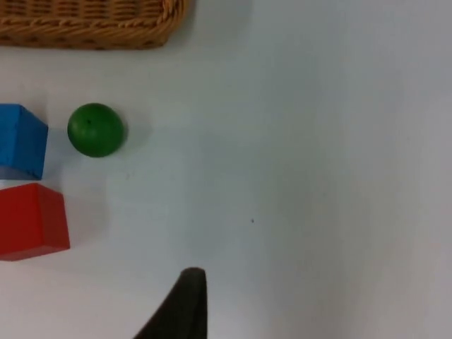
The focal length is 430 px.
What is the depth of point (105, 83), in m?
0.394
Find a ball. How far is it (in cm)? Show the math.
Location: (96, 130)
Endpoints: (75, 110), (116, 151)
Apparent size = √((116 − 75)² + (151 − 110)²) = 58 px
Real size ≈ 4.5 cm
Distance from the camera = focal length × real size / apparent size = 430 × 4.5 / 58 = 33.4 cm
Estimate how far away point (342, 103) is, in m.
0.380
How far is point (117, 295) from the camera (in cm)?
35.0
